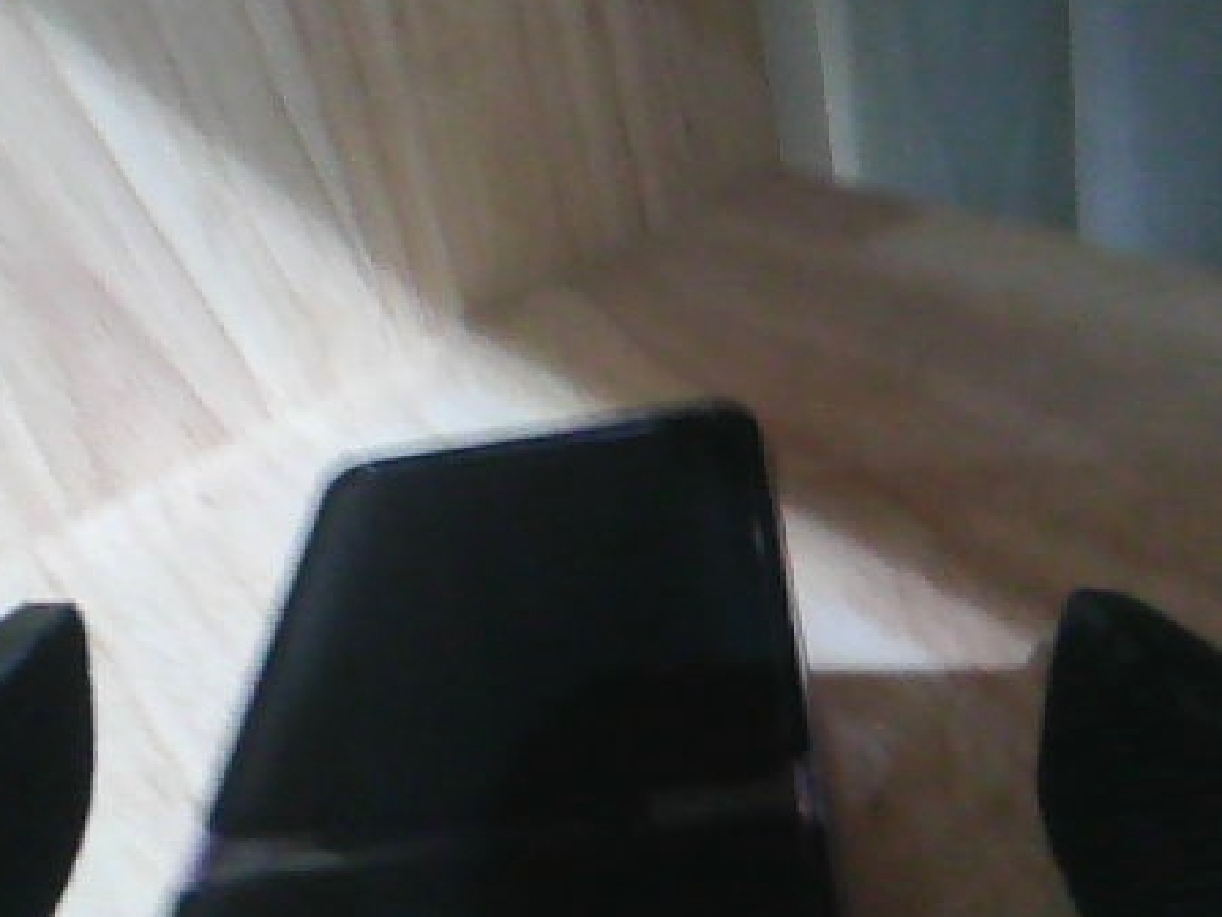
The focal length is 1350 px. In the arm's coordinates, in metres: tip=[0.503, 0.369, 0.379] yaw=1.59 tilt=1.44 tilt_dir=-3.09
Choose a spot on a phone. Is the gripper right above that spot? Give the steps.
Phone: pixel (522, 702)
Going straight down, the gripper lands at: (609, 797)
Gap right in the picture ≈ -0.009 m
Gap up in the picture ≈ 0.015 m
Picture right, in the arm's axes = (cos(yaw), sin(yaw)) = (cos(1.59), sin(1.59)) = (-0.019, 1.000)
Picture up, in the arm's axes = (-sin(yaw), cos(yaw)) = (-1.000, -0.019)
Move = gap right · picture right + gap up · picture up = -0.009 · (-0.019, 1.000) + 0.015 · (-1.000, -0.019) = (-0.015, -0.009) m
New position = tip + move = (0.503, 0.369) + (-0.015, -0.009) = (0.488, 0.360) m
Length of the move = √((-0.015)² + (-0.009)²) = 0.017 m
Lined up (within 0.02 m)? 0.017 < 0.02, so yes
